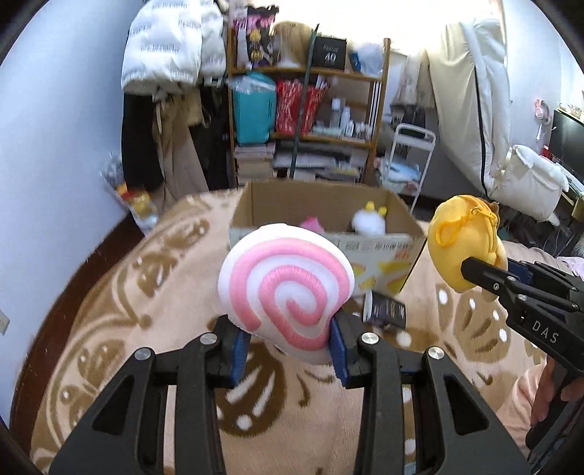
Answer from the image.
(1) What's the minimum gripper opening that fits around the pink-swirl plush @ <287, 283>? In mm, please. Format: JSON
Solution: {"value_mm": 53}
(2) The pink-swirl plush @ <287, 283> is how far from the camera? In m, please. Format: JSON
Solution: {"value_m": 0.088}
